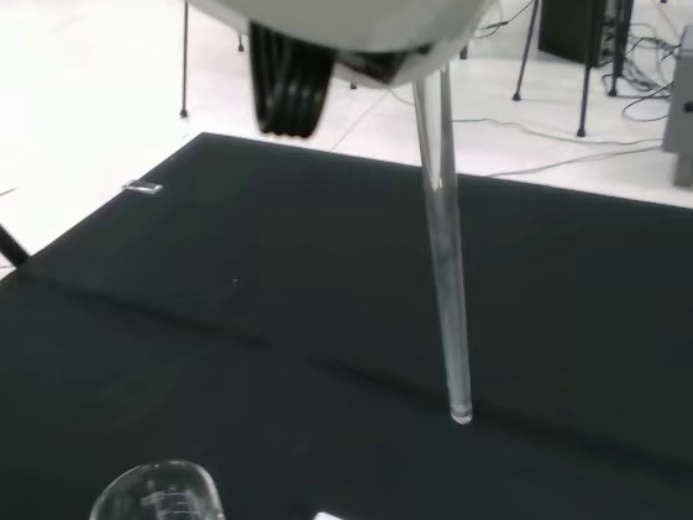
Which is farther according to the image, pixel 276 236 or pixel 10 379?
pixel 276 236

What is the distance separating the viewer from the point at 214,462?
0.559 m

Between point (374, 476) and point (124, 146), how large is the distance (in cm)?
243.1

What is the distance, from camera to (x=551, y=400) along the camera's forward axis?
0.585 metres

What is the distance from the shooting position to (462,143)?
104.97 inches

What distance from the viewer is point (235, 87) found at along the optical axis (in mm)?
3161

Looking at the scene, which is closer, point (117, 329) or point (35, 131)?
point (117, 329)

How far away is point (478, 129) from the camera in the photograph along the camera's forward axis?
2755 mm

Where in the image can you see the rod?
[445,253]

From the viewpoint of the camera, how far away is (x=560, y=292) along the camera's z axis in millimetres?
691

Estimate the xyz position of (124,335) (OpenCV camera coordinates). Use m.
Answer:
(-0.201, 0.069, 0.685)

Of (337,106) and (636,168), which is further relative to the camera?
(337,106)

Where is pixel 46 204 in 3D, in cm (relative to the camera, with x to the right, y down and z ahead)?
(-96.5, -17.9, 244.3)

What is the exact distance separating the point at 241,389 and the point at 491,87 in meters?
2.631

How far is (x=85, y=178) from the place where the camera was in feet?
8.425

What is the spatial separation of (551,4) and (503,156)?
1013mm

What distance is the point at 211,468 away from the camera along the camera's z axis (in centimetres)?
55.4

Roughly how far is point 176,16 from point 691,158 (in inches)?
104.62
